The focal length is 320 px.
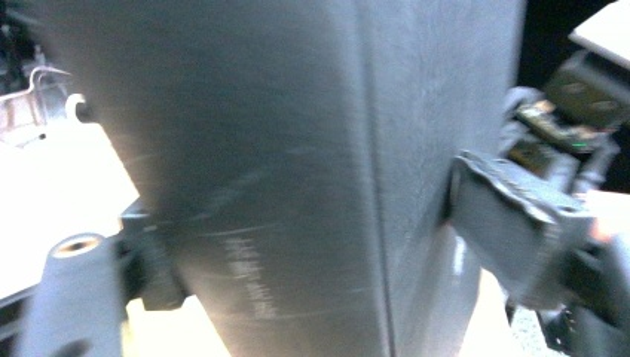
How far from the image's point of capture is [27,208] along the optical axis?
323 mm

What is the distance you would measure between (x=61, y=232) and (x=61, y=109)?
11.8cm

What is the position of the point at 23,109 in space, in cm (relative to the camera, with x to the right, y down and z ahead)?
(-24.4, -5.8, 26.7)

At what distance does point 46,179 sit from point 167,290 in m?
0.395

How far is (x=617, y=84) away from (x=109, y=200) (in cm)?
44.6

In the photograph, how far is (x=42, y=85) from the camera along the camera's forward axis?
26.7 cm

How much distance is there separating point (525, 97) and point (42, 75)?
37.5cm

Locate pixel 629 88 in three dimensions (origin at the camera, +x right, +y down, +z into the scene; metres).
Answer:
(0.179, -0.052, 0.183)

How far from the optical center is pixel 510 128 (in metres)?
0.216

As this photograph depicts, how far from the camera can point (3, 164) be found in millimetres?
369

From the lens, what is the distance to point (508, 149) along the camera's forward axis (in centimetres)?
22.0

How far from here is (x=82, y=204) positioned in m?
0.344

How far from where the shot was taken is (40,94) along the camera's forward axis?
0.881 feet

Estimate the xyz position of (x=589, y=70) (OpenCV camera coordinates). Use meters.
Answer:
(0.163, -0.064, 0.190)

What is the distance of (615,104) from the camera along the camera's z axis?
0.610ft

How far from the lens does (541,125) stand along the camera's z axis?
0.210m

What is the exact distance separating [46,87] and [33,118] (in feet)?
0.102

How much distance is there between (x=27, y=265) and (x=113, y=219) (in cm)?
7.8
